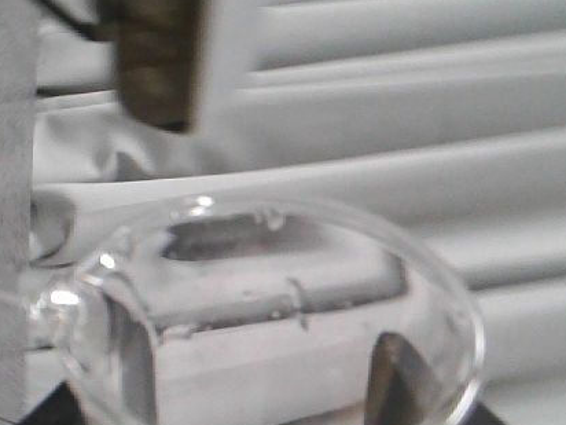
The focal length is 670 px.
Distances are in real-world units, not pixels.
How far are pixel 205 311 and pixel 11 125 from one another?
60.2 cm

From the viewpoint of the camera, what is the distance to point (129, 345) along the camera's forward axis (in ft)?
0.505

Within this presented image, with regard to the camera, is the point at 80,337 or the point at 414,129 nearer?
the point at 80,337

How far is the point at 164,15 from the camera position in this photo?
0.110 m

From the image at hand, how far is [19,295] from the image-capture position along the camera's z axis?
655 millimetres

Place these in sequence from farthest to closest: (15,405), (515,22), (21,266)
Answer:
(515,22) > (21,266) > (15,405)

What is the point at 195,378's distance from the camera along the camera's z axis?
0.468ft

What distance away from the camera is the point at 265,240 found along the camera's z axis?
0.640 ft

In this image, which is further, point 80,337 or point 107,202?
point 107,202

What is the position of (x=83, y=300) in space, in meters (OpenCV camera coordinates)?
(-0.049, 0.022, 0.164)

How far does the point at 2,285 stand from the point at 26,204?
0.116 metres

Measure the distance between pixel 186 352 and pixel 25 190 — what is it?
0.618 metres

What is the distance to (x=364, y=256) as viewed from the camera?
19.3 cm

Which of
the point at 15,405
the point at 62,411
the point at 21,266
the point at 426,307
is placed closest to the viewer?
the point at 62,411

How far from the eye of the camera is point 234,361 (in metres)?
0.149

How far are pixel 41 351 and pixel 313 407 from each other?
581 millimetres

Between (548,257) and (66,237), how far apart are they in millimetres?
480

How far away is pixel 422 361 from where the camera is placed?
156mm

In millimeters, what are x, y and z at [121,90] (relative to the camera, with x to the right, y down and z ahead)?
(-32, -25, 134)

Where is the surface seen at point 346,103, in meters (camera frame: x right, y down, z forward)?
(0.071, -0.120, 0.744)

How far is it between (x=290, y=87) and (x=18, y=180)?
305 millimetres

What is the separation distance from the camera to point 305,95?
738 mm

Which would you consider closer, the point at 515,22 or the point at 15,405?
the point at 15,405
